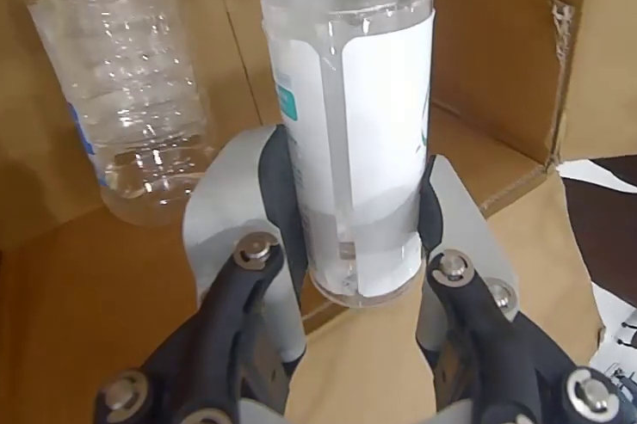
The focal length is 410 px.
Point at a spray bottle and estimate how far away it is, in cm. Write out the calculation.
Location: (344, 54)
Endpoints: (262, 8), (435, 8)
Span in the image = 435 - 262 = 173 px
Real span: about 3.9 cm
Distance = focal length * real span / span in the image = 410 * 3.9 / 173 = 9.2 cm
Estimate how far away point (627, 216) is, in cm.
70.2
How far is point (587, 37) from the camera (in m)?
0.181
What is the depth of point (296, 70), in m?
0.092
